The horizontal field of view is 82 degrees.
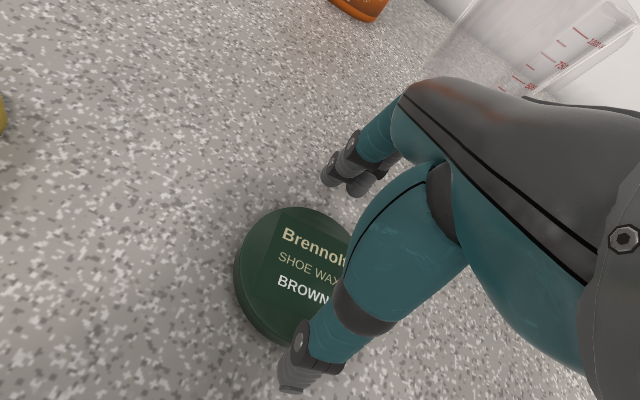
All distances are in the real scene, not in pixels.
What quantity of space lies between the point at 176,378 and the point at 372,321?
0.329 ft

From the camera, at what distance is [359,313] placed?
0.356 feet

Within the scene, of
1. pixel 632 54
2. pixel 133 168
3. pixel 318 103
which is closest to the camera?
pixel 133 168

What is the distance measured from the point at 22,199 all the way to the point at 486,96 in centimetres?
18.9

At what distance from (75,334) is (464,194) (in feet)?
0.518

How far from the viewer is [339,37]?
1.141 feet

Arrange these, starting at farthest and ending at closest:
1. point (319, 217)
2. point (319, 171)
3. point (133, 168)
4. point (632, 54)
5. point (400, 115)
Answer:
point (632, 54) → point (319, 171) → point (319, 217) → point (133, 168) → point (400, 115)

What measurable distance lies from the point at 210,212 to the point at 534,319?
6.68 inches

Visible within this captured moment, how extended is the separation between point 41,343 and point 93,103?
123mm

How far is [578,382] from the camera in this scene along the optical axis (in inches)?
10.94

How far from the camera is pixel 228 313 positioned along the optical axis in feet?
0.592

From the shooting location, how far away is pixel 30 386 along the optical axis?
0.442 feet

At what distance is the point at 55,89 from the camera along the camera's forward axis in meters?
0.192

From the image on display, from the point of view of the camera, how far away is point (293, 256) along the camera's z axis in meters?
0.198

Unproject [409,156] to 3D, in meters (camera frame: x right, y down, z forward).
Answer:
(0.029, -0.014, 0.118)

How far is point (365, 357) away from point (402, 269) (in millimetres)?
131

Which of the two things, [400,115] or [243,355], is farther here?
[243,355]

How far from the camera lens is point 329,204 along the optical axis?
0.244m

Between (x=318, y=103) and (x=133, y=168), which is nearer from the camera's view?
(x=133, y=168)

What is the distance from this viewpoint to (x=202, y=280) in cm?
18.2

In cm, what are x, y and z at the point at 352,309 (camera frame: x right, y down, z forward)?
(1.0, 3.3, 10.9)

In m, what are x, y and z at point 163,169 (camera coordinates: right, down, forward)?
(-0.085, -0.017, 0.200)

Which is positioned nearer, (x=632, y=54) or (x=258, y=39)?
(x=258, y=39)
